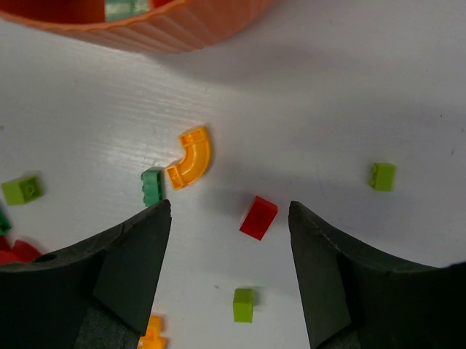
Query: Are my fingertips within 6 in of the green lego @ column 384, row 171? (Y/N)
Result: Y
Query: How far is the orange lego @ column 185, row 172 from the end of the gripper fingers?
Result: 1.8 in, roughly.
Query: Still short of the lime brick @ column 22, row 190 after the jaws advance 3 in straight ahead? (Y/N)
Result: N
